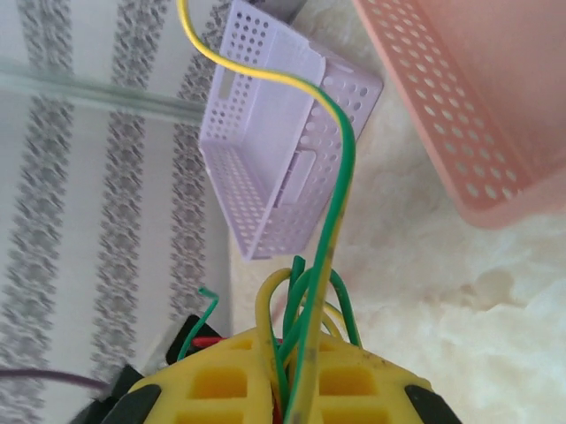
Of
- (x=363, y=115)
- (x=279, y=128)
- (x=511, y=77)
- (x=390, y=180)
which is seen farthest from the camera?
(x=279, y=128)

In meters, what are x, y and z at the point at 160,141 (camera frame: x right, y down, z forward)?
(-0.270, -0.163, 0.765)

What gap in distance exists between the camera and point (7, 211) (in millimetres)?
596

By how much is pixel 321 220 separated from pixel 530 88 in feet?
0.822

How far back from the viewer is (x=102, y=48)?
2.019 feet

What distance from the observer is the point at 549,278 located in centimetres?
21.3

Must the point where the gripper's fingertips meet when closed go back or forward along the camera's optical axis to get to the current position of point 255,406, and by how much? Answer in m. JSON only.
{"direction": "back", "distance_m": 0.035}

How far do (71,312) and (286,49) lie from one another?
1.880 ft

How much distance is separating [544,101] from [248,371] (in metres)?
0.252

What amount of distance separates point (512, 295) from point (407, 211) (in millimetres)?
110

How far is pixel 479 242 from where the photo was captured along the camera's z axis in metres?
0.254

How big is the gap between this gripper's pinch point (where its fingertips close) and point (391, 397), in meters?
0.039

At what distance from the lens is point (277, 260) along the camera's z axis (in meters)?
0.525

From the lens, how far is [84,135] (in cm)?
69.0

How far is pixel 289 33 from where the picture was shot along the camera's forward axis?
0.370 metres

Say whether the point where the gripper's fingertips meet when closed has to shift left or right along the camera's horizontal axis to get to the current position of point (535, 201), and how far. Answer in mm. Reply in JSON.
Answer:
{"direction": "right", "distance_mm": 108}

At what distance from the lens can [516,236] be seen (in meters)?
0.231

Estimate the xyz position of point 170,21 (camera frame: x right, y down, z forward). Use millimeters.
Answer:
(-187, -323, 572)

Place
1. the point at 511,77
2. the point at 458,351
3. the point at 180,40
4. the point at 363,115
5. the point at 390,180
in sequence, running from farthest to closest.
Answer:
1. the point at 180,40
2. the point at 363,115
3. the point at 390,180
4. the point at 458,351
5. the point at 511,77

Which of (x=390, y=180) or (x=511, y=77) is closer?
(x=511, y=77)

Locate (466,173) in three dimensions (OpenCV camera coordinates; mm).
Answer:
(103, -24, 194)

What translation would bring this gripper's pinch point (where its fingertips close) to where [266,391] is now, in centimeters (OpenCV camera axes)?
(-0.4, -0.4, -3.1)

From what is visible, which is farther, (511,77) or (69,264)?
(69,264)

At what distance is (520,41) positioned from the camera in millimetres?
235

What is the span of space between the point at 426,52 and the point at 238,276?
503mm

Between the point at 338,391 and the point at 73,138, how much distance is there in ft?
2.507

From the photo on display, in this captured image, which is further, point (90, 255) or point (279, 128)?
point (90, 255)
